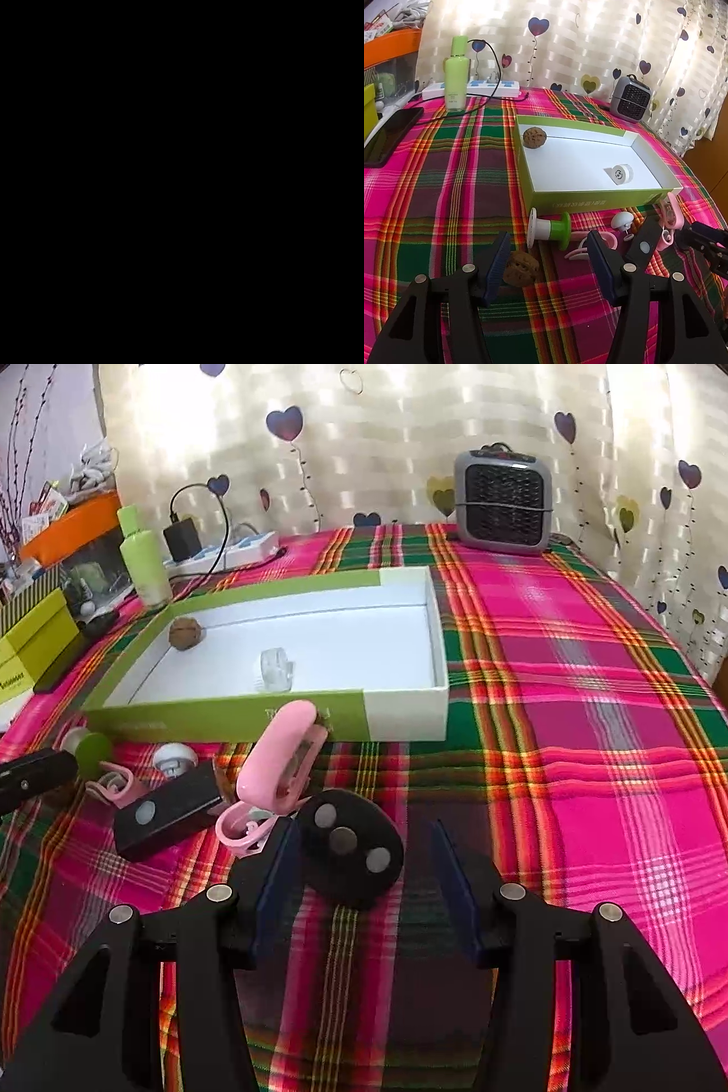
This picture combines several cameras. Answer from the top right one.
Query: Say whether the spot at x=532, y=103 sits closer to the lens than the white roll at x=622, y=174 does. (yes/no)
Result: No.
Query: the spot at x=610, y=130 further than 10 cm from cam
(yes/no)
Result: Yes.
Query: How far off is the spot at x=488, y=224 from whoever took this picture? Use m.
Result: 0.147 m.
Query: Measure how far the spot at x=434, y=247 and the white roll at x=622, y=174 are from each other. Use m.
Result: 0.232 m.
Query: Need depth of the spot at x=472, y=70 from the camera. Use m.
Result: 0.442 m.
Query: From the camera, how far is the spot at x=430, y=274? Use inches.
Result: 3.9 in.
